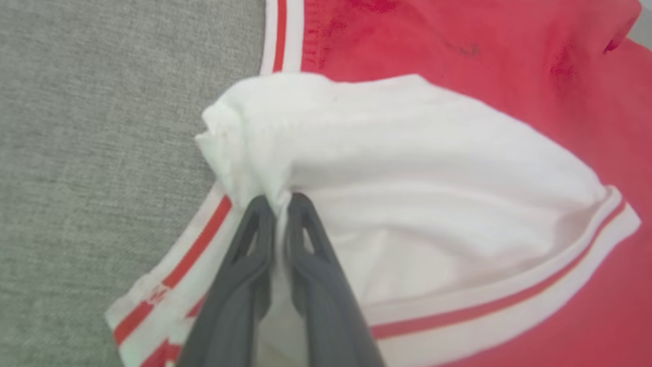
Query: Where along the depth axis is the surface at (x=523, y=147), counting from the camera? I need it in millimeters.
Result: 145 millimeters
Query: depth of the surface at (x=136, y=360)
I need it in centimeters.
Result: 9.1 centimeters
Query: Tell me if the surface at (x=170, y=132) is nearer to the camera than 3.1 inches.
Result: no
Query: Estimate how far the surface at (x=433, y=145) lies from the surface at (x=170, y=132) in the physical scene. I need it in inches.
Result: 3.5 inches
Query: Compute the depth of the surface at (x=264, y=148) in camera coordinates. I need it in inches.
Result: 4.6 inches
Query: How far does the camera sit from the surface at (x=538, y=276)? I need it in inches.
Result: 5.2 inches
